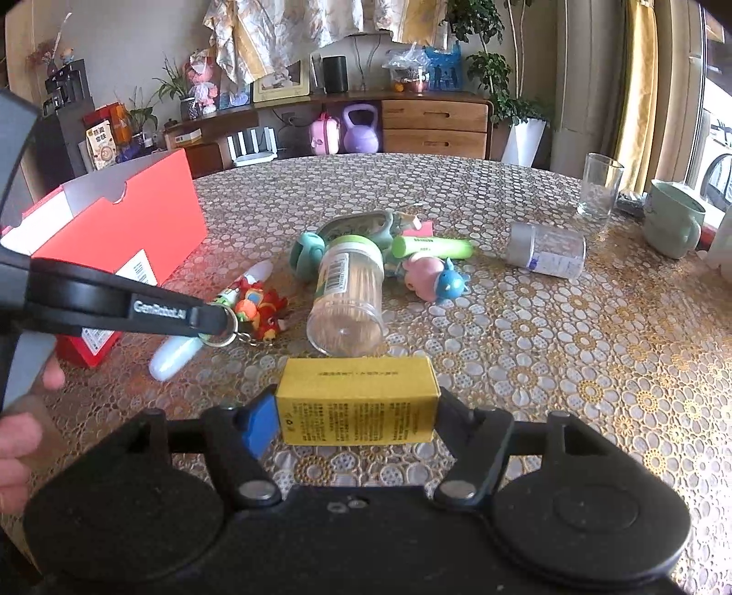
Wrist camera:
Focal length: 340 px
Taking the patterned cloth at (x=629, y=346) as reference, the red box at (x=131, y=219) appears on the left side in the photo.
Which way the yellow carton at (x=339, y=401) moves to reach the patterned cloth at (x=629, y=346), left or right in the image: right.
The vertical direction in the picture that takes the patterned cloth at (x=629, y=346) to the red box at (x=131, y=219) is up.
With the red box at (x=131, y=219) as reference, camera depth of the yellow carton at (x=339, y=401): closer.
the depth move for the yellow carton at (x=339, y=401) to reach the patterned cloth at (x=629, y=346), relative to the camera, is farther
